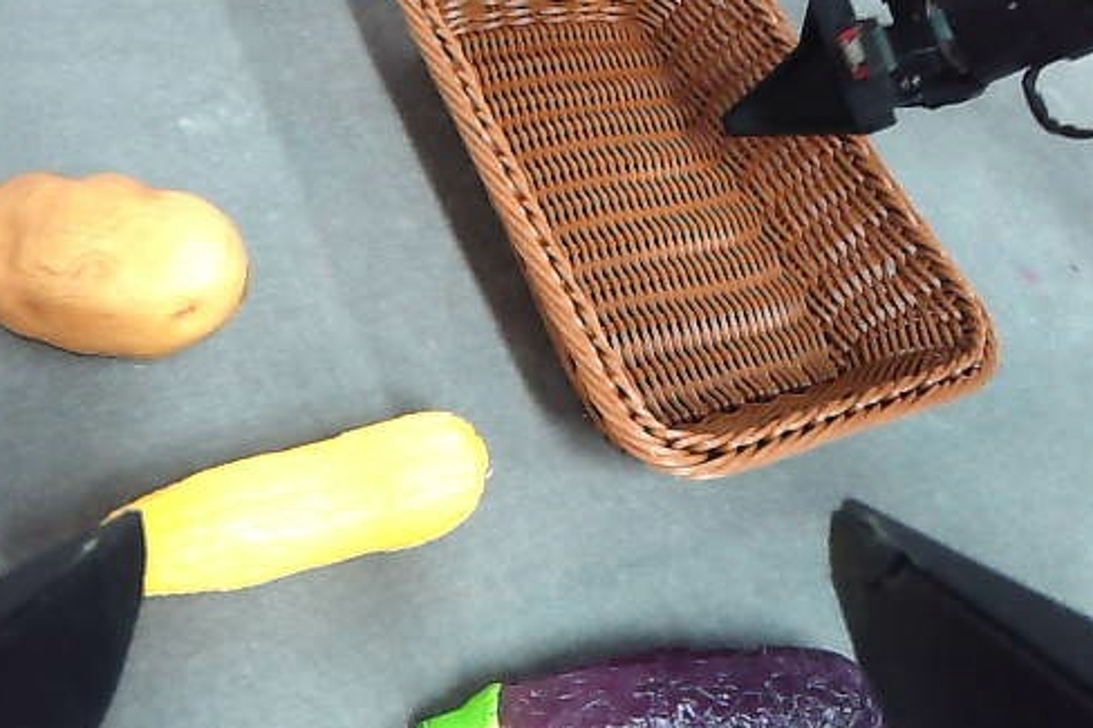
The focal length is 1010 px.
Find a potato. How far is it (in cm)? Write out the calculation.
Location: (119, 265)
Edges: (93, 353), (107, 172)
Apparent size = √((107 − 93)² + (353 − 172)²) = 182 px
Physical size ≈ 6.2 cm
Depth = focal length × physical size ÷ apparent size = 1010 × 6.2 ÷ 182 = 34.4 cm
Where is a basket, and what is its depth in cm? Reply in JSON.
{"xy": [751, 299], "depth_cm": 47.6}
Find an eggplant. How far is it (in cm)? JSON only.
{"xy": [780, 706], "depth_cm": 34.2}
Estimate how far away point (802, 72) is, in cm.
45.3
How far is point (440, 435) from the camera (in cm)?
34.8
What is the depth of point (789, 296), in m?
0.485
